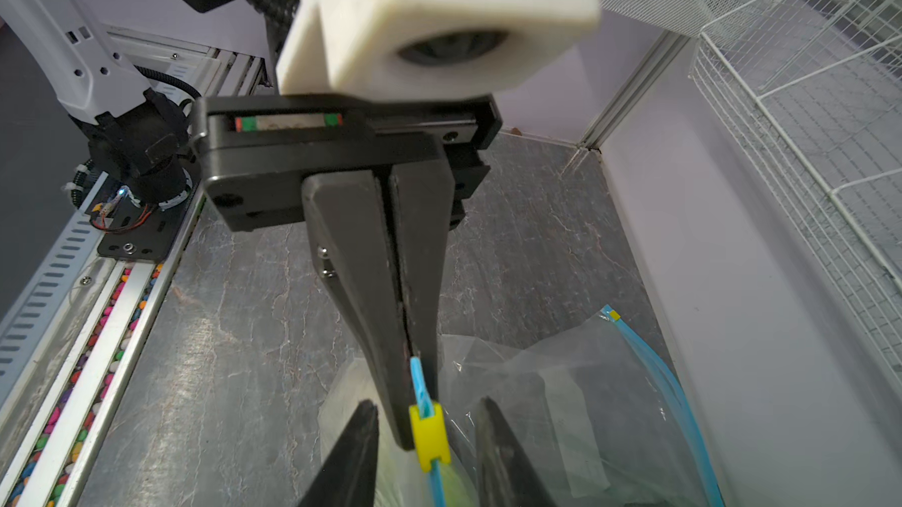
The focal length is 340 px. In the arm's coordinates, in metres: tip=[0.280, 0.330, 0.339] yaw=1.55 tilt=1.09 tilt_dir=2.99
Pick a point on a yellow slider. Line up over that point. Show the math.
Yellow slider: at (429, 438)
Going straight down, the gripper lands at: (423, 423)
Gap right in the picture ≈ 0.002 m
Gap up in the picture ≈ -0.004 m
Picture right, in the arm's axes = (cos(yaw), sin(yaw)) = (cos(1.55), sin(1.55)) = (0.021, 1.000)
Picture up, in the arm's axes = (-sin(yaw), cos(yaw)) = (-1.000, 0.021)
Move = gap right × picture right + gap up × picture up = 0.002 × (0.021, 1.000) + (-0.004) × (-1.000, 0.021) = (0.004, 0.002) m
Goal = tip + move = (0.280, 0.330) + (0.004, 0.002) = (0.284, 0.332) m
Length of the move = √(0.004² + 0.002²) = 0.004 m
Already lined up (within 0.02 m)? 0.004 < 0.02, so yes
